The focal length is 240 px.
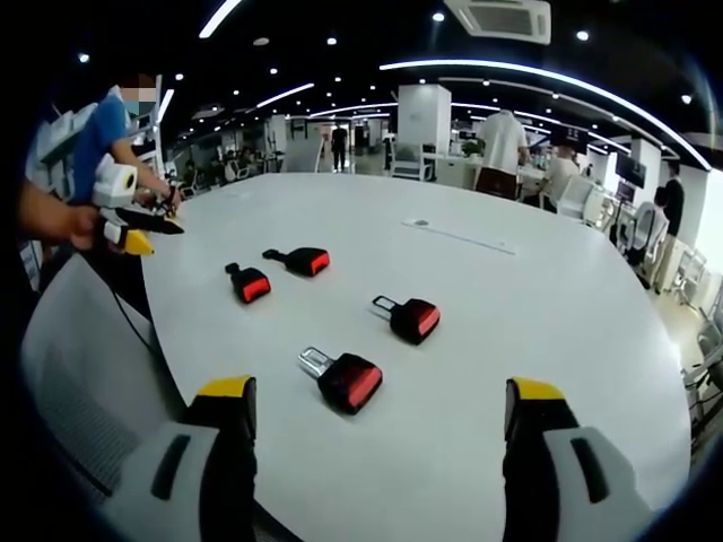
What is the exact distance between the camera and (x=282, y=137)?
548.4 cm

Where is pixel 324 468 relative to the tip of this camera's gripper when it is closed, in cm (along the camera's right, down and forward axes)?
(-4.2, 9.6, 2.1)

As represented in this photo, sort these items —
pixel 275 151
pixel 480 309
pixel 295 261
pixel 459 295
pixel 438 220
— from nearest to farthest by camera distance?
pixel 480 309, pixel 459 295, pixel 295 261, pixel 438 220, pixel 275 151

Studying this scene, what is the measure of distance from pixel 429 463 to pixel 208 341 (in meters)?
0.30

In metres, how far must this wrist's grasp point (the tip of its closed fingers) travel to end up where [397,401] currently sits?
0.10

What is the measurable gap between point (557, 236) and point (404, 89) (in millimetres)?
5583

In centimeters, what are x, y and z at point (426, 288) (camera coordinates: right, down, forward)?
(8.5, 1.9, 35.8)

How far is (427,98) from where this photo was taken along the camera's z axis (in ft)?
13.53

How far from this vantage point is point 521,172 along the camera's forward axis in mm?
2181

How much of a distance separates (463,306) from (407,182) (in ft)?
3.05

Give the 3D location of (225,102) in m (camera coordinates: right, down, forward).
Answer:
(-3.908, -4.677, 4.191)

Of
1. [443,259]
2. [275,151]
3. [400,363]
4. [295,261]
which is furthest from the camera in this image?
[275,151]

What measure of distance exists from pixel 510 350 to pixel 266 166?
250.53 inches

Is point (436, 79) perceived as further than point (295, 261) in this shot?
Yes

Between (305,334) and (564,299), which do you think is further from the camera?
(564,299)

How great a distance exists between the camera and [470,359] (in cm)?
24.2

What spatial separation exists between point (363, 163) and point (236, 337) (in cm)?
593.3

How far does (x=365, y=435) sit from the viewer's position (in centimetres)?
17.5

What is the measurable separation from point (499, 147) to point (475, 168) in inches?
25.27

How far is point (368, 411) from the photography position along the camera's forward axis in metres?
0.20

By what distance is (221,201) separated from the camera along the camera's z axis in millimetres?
981

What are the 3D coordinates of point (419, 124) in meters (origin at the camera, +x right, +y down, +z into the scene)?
(1.097, -3.409, 4.508)

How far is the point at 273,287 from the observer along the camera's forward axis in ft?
1.20

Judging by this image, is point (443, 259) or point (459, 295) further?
point (443, 259)

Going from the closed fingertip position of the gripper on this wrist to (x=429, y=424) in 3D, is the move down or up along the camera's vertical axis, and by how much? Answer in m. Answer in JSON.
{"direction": "down", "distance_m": 0.072}

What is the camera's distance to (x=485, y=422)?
174mm

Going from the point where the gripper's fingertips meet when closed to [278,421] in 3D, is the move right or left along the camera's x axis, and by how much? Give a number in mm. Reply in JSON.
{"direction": "left", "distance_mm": 90}
